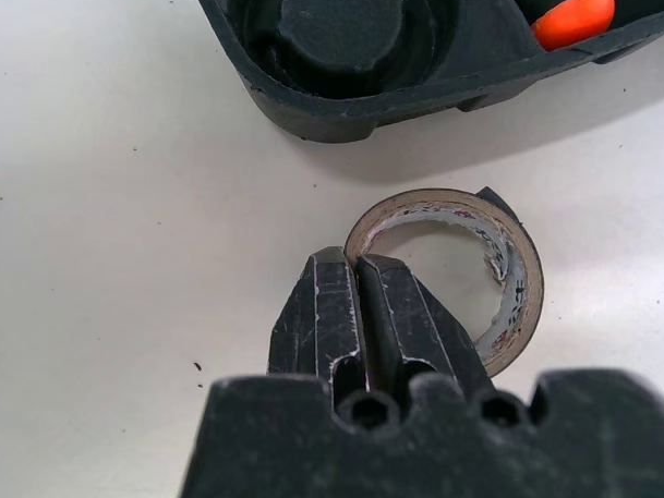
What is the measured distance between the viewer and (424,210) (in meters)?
0.114

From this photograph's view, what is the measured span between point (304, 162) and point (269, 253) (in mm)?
27

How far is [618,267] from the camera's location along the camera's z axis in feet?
0.407

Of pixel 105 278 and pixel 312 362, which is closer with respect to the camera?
pixel 312 362

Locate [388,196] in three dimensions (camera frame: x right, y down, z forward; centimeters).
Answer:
(1.5, -1.4, 11.8)

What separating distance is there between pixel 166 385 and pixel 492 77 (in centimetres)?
11.1

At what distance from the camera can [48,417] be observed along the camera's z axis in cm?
11.3

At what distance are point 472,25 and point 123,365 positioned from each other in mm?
125

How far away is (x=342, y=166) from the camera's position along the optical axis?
121mm

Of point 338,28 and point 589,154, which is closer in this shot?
point 338,28

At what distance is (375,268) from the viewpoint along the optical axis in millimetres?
103

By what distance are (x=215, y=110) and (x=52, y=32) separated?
54mm

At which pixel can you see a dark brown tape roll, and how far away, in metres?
(491, 278), 0.117 metres

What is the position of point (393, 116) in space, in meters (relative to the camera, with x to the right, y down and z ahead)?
(0.014, -0.031, 0.100)

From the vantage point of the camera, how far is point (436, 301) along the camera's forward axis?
8.3cm

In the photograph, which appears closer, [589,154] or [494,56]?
[494,56]

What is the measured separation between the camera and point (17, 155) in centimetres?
12.0

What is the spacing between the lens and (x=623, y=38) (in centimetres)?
9.9
